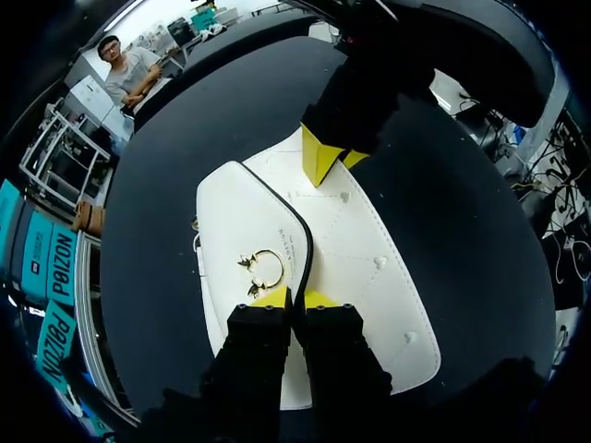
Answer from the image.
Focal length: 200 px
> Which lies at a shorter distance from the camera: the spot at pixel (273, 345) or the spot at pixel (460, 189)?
The spot at pixel (273, 345)
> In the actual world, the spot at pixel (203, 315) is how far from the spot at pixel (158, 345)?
10.5 cm
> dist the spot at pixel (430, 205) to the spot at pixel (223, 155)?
24.9 cm
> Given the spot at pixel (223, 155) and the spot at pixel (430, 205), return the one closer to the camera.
The spot at pixel (430, 205)
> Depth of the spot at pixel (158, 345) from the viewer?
16.4 cm
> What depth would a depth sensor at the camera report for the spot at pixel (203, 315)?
16.5 cm
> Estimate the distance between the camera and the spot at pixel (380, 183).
16.7 cm
